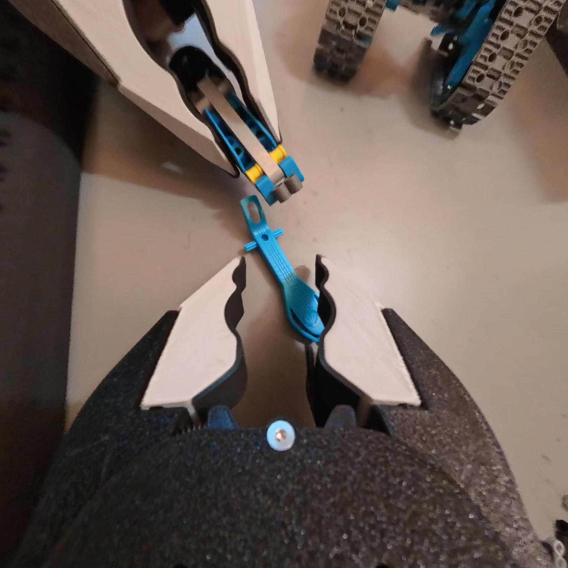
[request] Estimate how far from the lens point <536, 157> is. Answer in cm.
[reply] 23.8 cm.
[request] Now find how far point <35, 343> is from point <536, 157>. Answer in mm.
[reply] 418 mm.
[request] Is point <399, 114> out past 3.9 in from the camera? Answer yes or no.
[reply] Yes.
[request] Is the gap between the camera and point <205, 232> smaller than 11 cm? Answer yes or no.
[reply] No.
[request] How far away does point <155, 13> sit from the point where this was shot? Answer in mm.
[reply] 133 mm.
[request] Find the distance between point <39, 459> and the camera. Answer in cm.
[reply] 10.4 cm.
